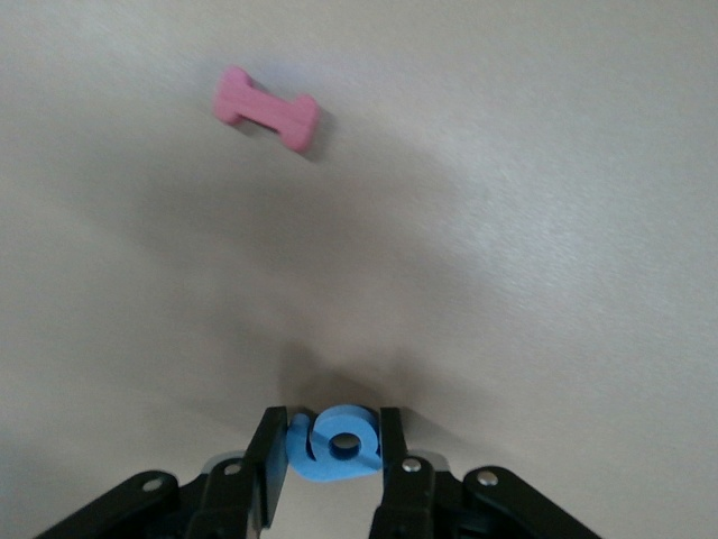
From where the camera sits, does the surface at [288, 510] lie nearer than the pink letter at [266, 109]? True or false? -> False.
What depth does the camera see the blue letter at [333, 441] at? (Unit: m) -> 0.155 m.
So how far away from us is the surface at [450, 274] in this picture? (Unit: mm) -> 148 mm.
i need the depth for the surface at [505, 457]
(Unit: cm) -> 15.9 cm.
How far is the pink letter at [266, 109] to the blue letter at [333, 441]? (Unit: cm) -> 11.5 cm.
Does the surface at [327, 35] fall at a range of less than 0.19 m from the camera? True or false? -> True.
